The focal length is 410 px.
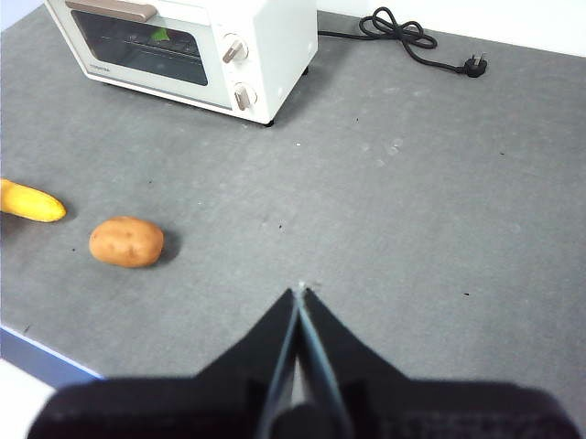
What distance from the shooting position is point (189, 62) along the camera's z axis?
612mm

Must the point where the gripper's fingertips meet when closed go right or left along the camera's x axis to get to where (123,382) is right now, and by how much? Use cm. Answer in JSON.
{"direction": "left", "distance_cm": 2.4}

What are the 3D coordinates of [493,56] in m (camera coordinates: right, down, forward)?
(0.354, -0.296, 0.758)

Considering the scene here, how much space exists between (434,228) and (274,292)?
0.752 ft

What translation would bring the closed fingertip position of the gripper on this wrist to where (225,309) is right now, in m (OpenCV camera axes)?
(-0.090, 0.085, 0.366)

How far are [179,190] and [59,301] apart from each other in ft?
0.691

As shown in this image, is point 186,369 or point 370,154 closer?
point 186,369

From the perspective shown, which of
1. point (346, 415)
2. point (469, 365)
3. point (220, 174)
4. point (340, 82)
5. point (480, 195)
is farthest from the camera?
point (340, 82)

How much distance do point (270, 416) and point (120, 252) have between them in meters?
0.469

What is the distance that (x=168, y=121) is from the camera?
69.8 cm

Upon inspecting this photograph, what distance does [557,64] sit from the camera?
73.4cm

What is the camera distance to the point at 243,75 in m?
0.579

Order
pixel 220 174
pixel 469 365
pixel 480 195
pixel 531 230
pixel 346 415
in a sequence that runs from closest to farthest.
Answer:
pixel 346 415 < pixel 469 365 < pixel 531 230 < pixel 480 195 < pixel 220 174

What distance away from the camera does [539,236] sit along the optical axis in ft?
1.757

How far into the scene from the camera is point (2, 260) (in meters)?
0.554

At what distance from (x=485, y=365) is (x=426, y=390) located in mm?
454

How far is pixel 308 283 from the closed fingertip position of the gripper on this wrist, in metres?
0.384

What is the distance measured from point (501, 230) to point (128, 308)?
48.4 cm

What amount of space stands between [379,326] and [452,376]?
91mm

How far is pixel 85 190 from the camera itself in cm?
61.8

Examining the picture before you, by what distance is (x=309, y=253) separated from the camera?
53.9 centimetres

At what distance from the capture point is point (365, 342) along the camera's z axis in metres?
0.469

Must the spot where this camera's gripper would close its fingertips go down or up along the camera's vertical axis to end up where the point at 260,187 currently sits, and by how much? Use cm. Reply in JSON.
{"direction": "up", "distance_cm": 7.2}

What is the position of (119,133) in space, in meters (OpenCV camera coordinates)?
(-0.299, -0.139, 0.685)

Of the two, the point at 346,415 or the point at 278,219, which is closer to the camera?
the point at 346,415

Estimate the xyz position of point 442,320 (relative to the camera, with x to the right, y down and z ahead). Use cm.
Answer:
(16.5, 11.9, 48.0)

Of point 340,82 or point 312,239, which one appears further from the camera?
point 340,82
